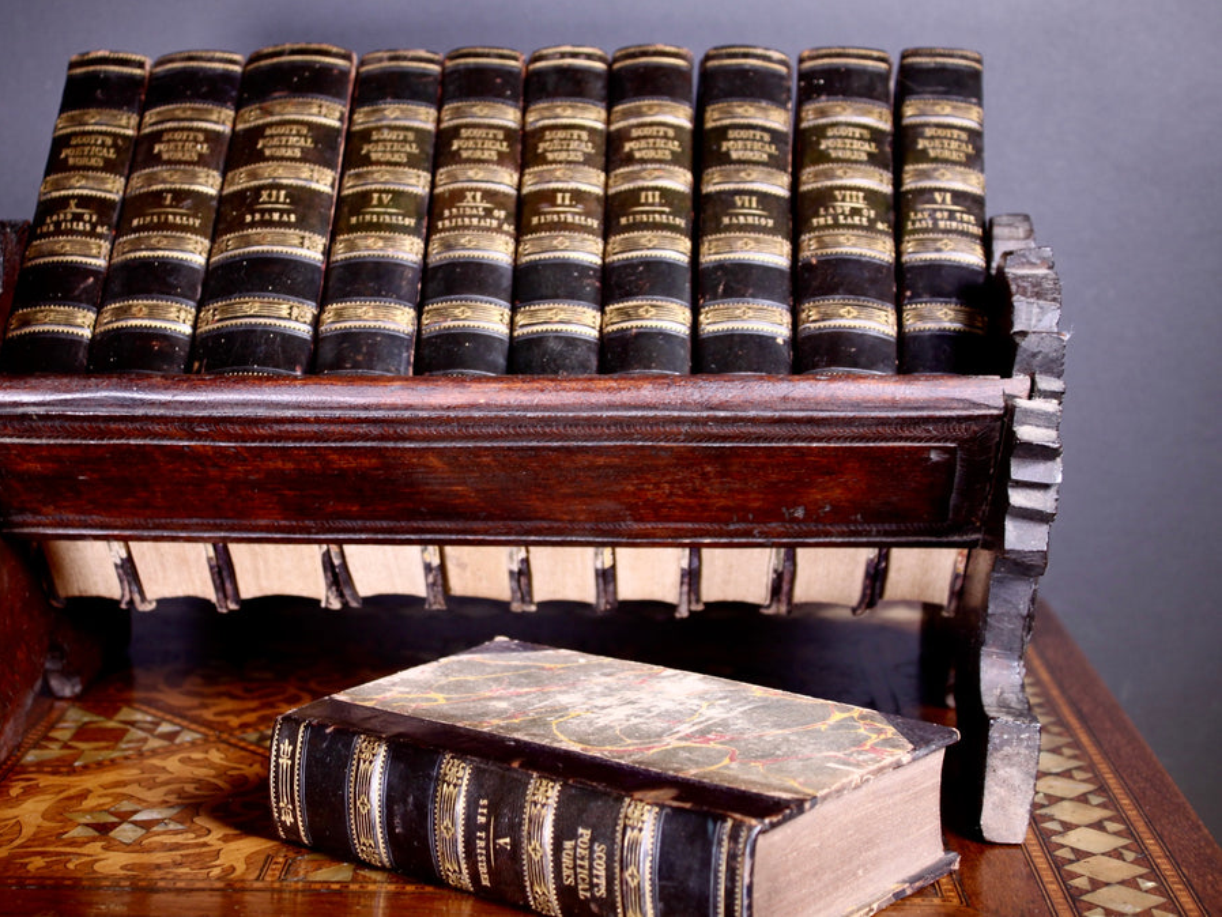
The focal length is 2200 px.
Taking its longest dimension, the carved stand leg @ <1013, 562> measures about 22.5 centimeters.
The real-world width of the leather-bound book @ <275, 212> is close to 4.5 centimeters.
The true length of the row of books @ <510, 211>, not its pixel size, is 37.7 centimeters.
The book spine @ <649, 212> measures 3.3 centimeters across.
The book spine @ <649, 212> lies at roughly 87.0 centimeters from the camera.
